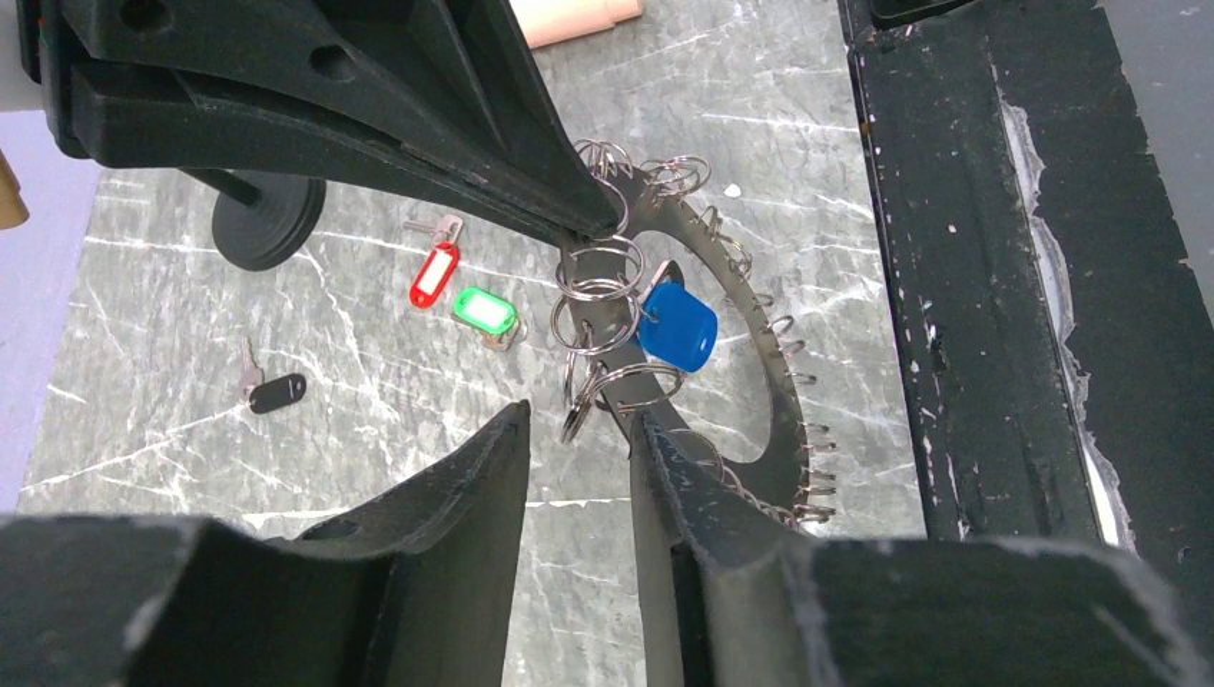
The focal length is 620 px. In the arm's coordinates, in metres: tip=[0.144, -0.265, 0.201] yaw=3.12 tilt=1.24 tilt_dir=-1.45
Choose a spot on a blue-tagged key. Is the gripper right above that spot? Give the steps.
Blue-tagged key: pixel (676, 321)
Going straight down, the gripper lands at: (736, 492)
Gap right in the picture: about 0.014 m (measured parallel to the ground, though from here the point appears left of the landing spot)
Gap up in the picture: about 0.037 m
Picture right, in the arm's axes = (cos(yaw), sin(yaw)) = (cos(3.12), sin(3.12)) = (-1.000, 0.022)
Picture up, in the arm's axes = (-sin(yaw), cos(yaw)) = (-0.022, -1.000)
Move = gap right * picture right + gap up * picture up = 0.014 * (-1.000, 0.022) + 0.037 * (-0.022, -1.000) = (-0.015, -0.037) m
Target = tip + move = (0.144, -0.265) + (-0.015, -0.037) = (0.129, -0.302) m
Length of the move = sqrt((-0.015)^2 + (-0.037)^2) = 0.040 m
Lined up (within 0.02 m)? 0.040 >= 0.02, so no
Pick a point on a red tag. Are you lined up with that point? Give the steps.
Red tag: pixel (444, 256)
Going straight down, the gripper lands at: (736, 492)
Gap right in the picture: about -0.189 m
Gap up in the picture: about 0.162 m
Picture right, in the arm's axes = (cos(yaw), sin(yaw)) = (cos(3.12), sin(3.12)) = (-1.000, 0.022)
Picture up, in the arm's axes = (-sin(yaw), cos(yaw)) = (-0.022, -1.000)
Move = gap right * picture right + gap up * picture up = -0.189 * (-1.000, 0.022) + 0.162 * (-0.022, -1.000) = (0.185, -0.166) m
Target = tip + move = (0.144, -0.265) + (0.185, -0.166) = (0.329, -0.431) m
Length of the move = sqrt(0.185^2 + (-0.166)^2) = 0.249 m
Lined up (within 0.02 m)? 0.249 >= 0.02, so no
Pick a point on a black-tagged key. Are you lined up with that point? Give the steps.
Black-tagged key: pixel (284, 390)
Going straight down, the gripper lands at: (736, 492)
Gap right in the picture: about -0.322 m
Gap up in the picture: about 0.079 m
Picture right, in the arm's axes = (cos(yaw), sin(yaw)) = (cos(3.12), sin(3.12)) = (-1.000, 0.022)
Picture up, in the arm's axes = (-sin(yaw), cos(yaw)) = (-0.022, -1.000)
Move = gap right * picture right + gap up * picture up = -0.322 * (-1.000, 0.022) + 0.079 * (-0.022, -1.000) = (0.320, -0.086) m
Target = tip + move = (0.144, -0.265) + (0.320, -0.086) = (0.464, -0.351) m
Length of the move = sqrt(0.320^2 + (-0.086)^2) = 0.331 m
Lined up (within 0.02 m)? 0.331 >= 0.02, so no
